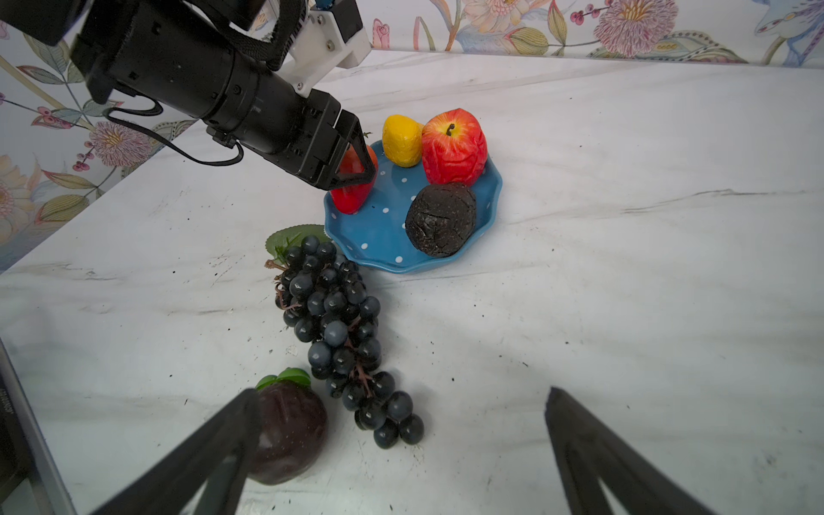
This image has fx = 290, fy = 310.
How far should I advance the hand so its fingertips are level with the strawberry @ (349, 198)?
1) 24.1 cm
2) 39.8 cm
1) 24.1 cm
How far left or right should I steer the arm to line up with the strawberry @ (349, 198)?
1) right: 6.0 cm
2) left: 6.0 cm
2) left: 6.0 cm
